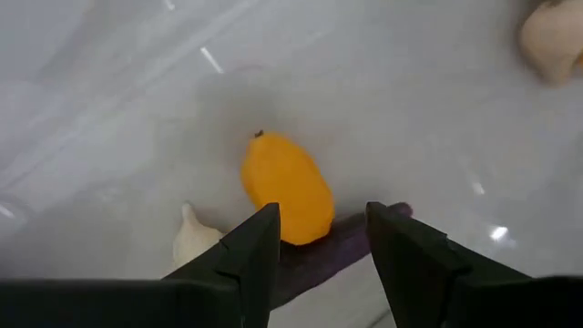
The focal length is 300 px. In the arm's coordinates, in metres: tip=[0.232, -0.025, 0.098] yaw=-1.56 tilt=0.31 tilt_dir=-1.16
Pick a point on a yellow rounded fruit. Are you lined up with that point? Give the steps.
Yellow rounded fruit: at (282, 179)
Where the gripper would land: (280, 175)
Error right in the image ≈ 0.001 m
Error up in the image ≈ -0.002 m
Image right, in the arm's axes = (cos(yaw), sin(yaw)) = (cos(-1.56), sin(-1.56)) = (0.011, -1.000)
Image up, in the arm's axes = (-sin(yaw), cos(yaw)) = (1.000, 0.011)
Move = error right · image right + error up · image up = 0.001 · (0.011, -1.000) + (-0.002) · (1.000, 0.011) = (-0.002, -0.001) m
Goal = tip + move = (0.232, -0.025) + (-0.002, -0.001) = (0.230, -0.026) m
Distance to move = √((-0.002)² + (-0.001)²) = 0.002 m
Lined up (within 0.02 m)? 0.002 < 0.02, so yes
